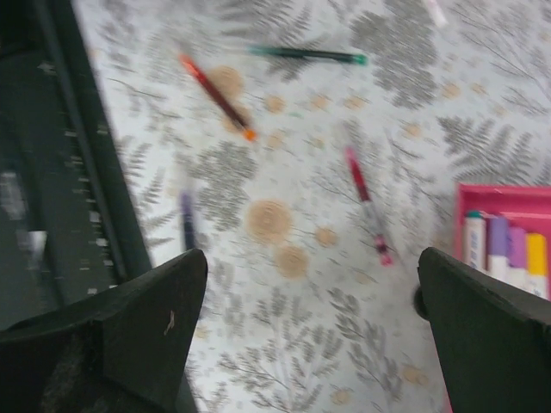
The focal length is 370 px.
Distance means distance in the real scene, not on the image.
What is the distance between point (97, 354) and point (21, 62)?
16.71 inches

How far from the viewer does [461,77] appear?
1.160 ft

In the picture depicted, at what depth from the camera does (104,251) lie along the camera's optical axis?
0.350 m

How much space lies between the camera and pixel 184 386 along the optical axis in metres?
0.317

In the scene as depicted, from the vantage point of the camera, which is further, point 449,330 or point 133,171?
point 133,171

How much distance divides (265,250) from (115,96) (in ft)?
0.706

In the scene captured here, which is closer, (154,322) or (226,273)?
(154,322)

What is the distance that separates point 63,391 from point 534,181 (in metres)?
0.381

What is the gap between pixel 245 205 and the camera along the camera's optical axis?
347 millimetres

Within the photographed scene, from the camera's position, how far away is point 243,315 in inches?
12.80

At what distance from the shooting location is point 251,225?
342 millimetres

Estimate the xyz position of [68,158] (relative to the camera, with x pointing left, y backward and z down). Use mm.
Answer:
(195, -373, -45)

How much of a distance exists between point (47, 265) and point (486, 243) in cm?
37.2

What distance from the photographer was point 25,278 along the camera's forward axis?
1.145 ft

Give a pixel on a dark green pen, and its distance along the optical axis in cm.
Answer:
(307, 53), 36.7 cm

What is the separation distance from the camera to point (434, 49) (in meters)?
0.363

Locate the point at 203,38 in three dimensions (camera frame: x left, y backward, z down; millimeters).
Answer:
(72, -390, -172)

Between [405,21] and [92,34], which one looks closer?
[405,21]
